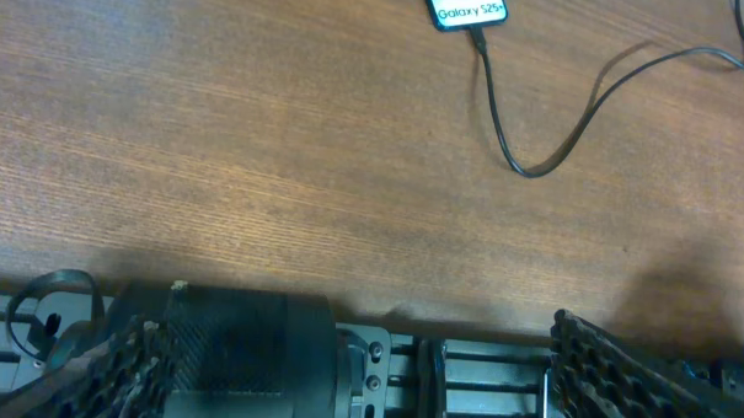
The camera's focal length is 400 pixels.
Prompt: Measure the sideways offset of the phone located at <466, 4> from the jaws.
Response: 8.8 centimeters to the right.

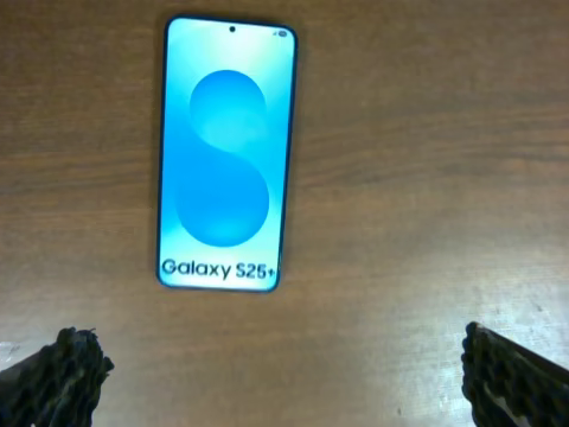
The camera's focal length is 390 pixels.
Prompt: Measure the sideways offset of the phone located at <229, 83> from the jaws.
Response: 3.3 centimeters to the left.

